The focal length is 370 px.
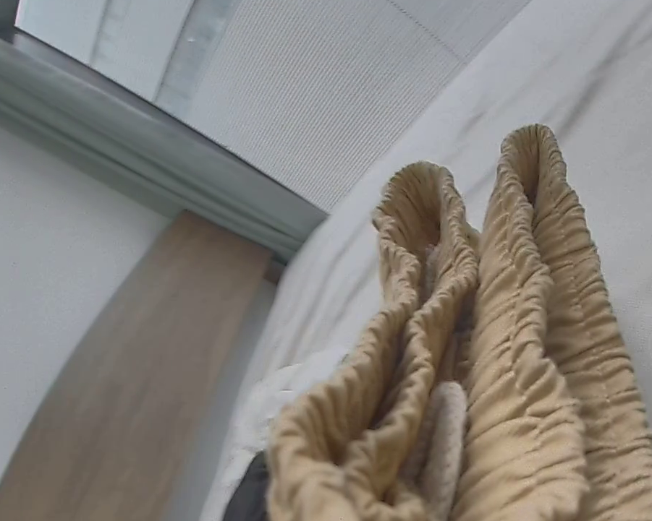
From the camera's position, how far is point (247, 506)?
17.31 inches

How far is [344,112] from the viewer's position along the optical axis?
124.4 cm

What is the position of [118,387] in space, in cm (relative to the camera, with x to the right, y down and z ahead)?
(-56.8, 31.7, 91.9)

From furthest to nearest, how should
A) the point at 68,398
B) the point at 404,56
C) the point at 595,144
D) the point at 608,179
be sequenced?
the point at 404,56, the point at 68,398, the point at 595,144, the point at 608,179

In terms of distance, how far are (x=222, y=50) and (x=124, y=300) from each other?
0.86 m

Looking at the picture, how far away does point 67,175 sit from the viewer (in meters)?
1.37

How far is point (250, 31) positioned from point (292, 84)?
223 mm

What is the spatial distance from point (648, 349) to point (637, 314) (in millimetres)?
25

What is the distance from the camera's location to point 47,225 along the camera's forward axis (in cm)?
119.3

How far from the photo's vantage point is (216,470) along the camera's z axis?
0.89 metres

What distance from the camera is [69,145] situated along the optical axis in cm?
131.7

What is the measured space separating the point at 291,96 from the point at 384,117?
0.32m

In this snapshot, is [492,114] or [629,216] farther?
[492,114]

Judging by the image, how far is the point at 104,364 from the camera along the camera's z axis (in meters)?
0.94

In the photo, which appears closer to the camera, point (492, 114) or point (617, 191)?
point (617, 191)

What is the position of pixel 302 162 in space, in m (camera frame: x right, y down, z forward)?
(-0.091, -0.356, 1.384)

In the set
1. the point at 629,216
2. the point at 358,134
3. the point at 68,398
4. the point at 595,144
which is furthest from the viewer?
the point at 358,134

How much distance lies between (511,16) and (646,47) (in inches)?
32.65

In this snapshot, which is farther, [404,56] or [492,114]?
[404,56]

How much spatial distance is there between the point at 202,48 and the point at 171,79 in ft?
0.56

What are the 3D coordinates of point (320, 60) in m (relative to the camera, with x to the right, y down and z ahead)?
(-0.031, -0.642, 1.163)

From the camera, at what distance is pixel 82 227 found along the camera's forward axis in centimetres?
126.6

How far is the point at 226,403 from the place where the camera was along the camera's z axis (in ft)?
3.42
